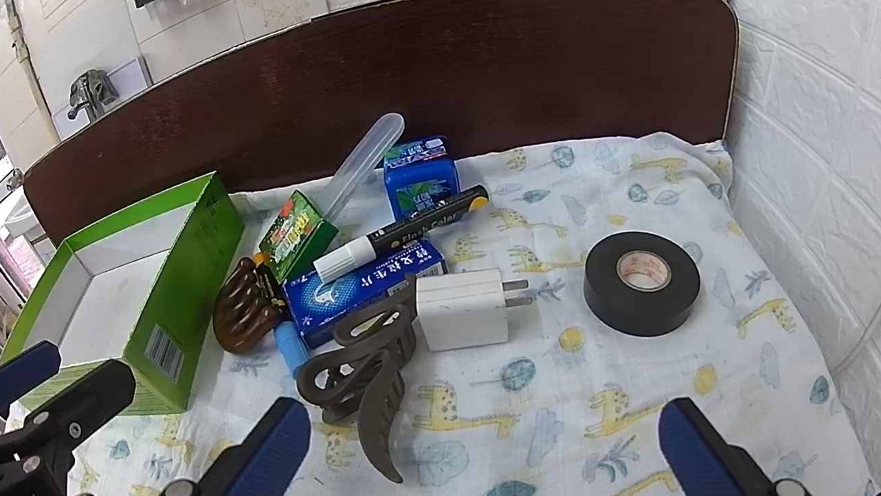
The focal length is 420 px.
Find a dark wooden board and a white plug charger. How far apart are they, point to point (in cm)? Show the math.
Dark wooden board: at (420, 69), depth ~ 29.1 cm
White plug charger: at (471, 311), depth ~ 22.0 cm
Offset across the image ~ 18.5 cm
Depth offset = 29.1 - 22.0 = 7.1 cm
Distance = sqrt(offset across the image**2 + depth offset**2) = sqrt(18.5**2 + 7.1**2) = 19.8 cm
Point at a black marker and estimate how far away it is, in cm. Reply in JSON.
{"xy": [403, 236], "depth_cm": 28.0}
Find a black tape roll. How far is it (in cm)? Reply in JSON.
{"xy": [642, 284], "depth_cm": 24.8}
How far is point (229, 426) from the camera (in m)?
0.217
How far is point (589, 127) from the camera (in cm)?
33.4
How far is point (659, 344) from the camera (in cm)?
23.1
